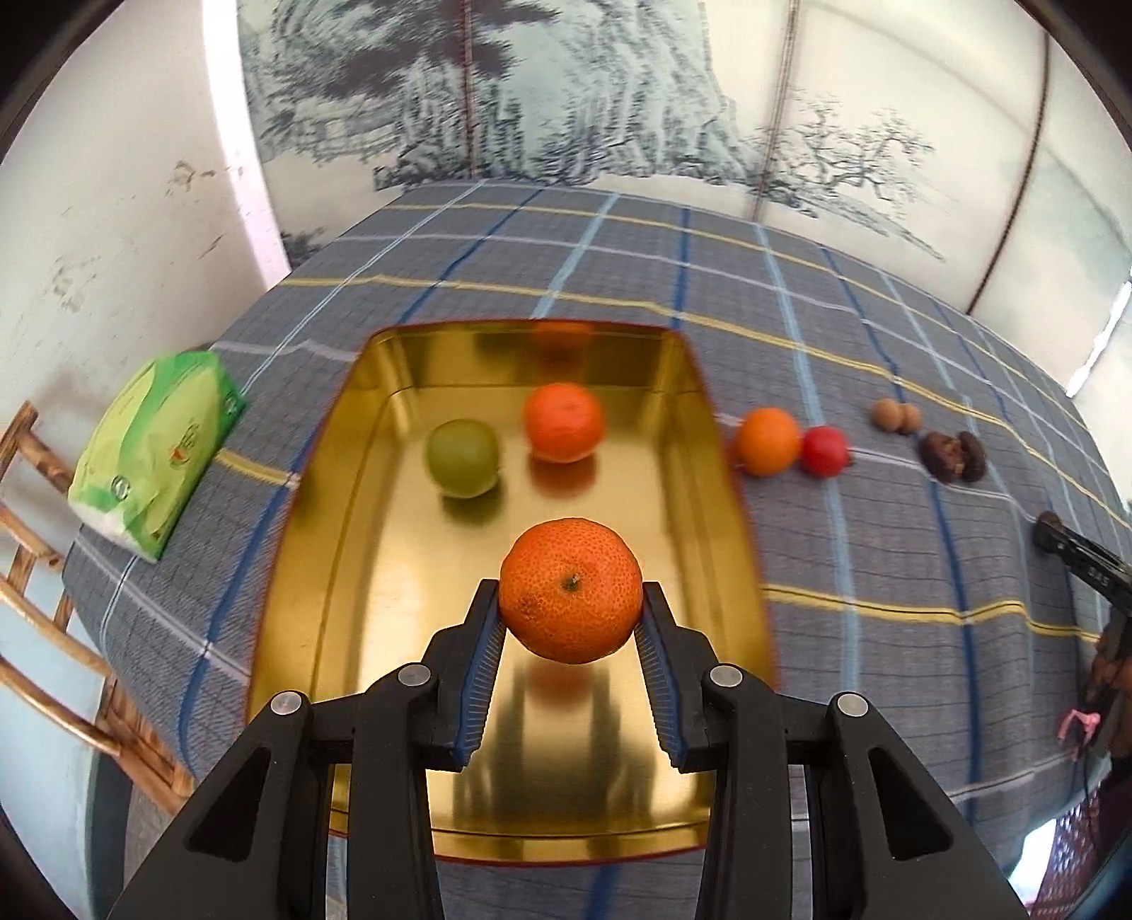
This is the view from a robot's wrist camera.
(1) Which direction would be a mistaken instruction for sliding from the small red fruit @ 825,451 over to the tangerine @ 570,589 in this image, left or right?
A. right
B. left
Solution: A.
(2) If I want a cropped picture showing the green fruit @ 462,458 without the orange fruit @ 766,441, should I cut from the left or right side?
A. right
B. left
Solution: A.
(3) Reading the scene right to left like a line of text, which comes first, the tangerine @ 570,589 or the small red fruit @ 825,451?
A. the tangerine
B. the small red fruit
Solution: B.
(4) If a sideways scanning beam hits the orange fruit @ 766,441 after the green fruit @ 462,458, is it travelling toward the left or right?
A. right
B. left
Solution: A.
